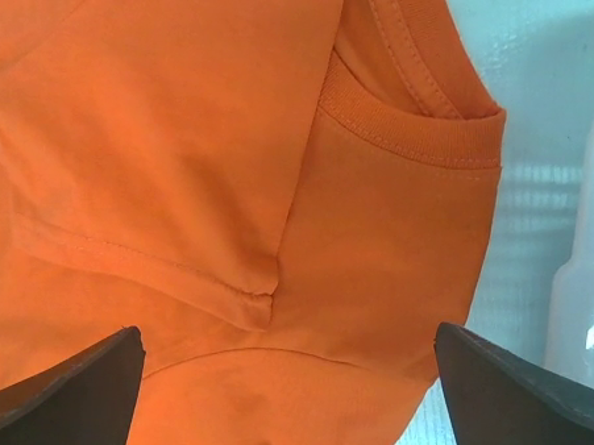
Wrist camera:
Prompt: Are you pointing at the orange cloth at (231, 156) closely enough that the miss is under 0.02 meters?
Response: no

